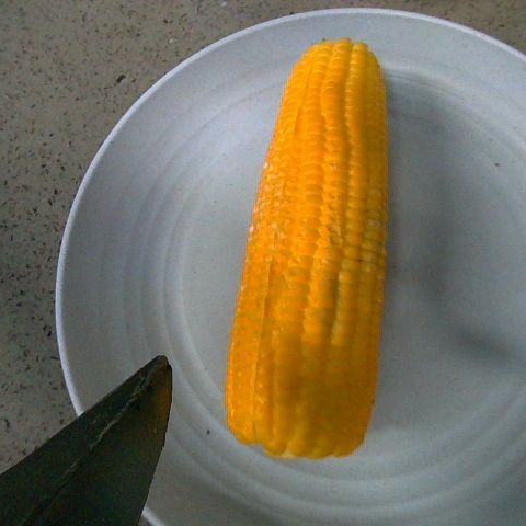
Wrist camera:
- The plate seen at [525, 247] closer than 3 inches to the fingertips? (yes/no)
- no
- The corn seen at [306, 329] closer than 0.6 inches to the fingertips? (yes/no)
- no
